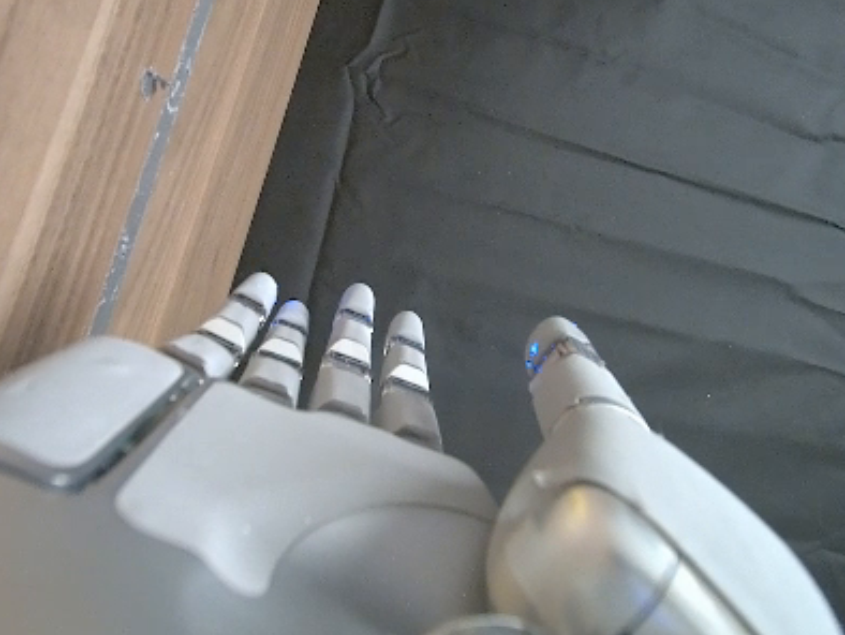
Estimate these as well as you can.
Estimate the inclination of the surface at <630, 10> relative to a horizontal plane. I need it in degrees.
90°

